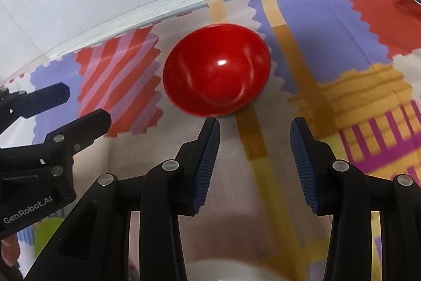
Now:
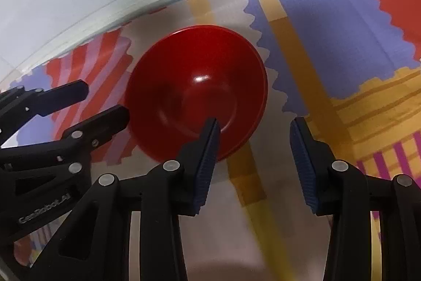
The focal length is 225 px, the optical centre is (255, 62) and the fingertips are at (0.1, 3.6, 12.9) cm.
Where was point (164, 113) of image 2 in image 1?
[191, 88]
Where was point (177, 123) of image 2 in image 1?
[201, 95]
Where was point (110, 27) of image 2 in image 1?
[142, 24]
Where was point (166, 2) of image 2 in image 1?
[192, 7]
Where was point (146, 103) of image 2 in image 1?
[178, 78]
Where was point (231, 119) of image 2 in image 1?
[241, 93]
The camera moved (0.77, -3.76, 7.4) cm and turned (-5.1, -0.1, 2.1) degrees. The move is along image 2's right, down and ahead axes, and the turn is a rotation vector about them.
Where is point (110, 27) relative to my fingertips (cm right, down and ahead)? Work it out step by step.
In image 1: (142, 24)
Lens distortion: too large to triangulate
Depth by eye ≈ 25.7 cm
Right of the camera ≈ -19.6 cm
Down from the camera ≈ -4.8 cm
Offset = (right, down, depth) − fingertips = (-19.6, -4.8, 25.7) − (0.1, 3.6, 12.9) = (-19.7, -8.4, 12.8) cm
Between the fingers? no
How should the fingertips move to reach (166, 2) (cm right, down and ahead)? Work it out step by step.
In image 1: (192, 7)
Lens distortion: too large to triangulate
Depth by eye ≈ 26.4 cm
Right of the camera ≈ -11.3 cm
Down from the camera ≈ -7.8 cm
Offset = (right, down, depth) − fingertips = (-11.3, -7.8, 26.4) − (0.1, 3.6, 12.9) = (-11.4, -11.4, 13.5) cm
Between the fingers? no
